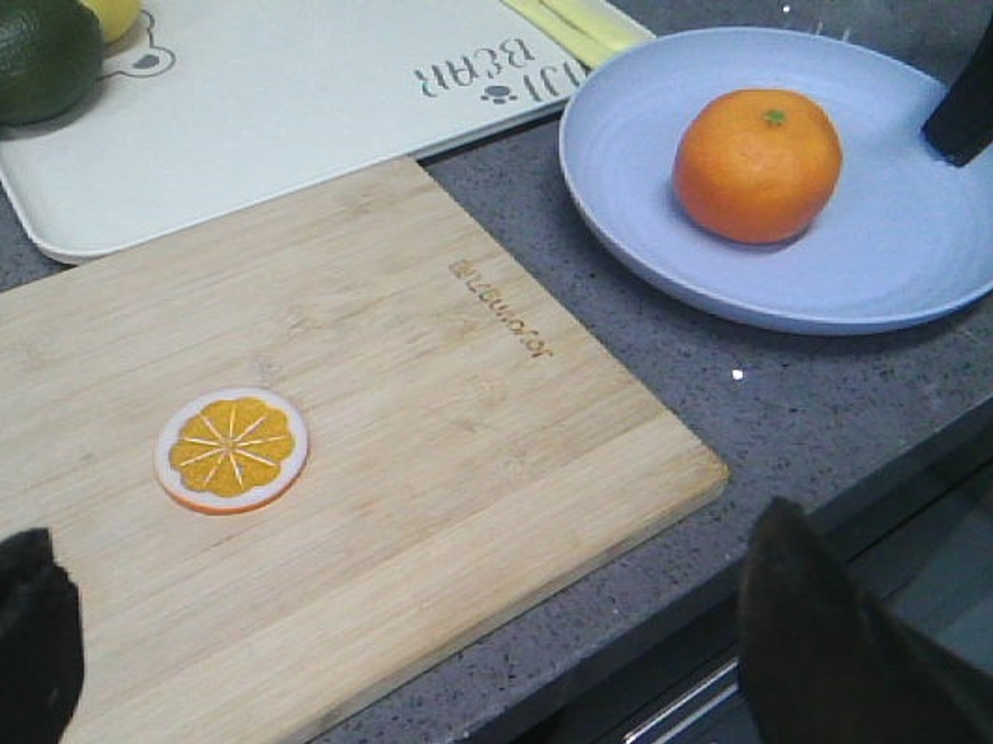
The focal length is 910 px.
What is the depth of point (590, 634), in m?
0.316
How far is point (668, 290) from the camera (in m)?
0.412
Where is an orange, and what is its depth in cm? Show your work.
Pixel: (756, 172)
Endpoints: (756, 90), (756, 242)
Size in the image = 242 - 90 = 152 px
Actual size: about 6.8 cm
Depth = focal length * actual size / size in the image = 910 * 6.8 / 152 = 40.7 cm
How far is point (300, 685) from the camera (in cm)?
29.3
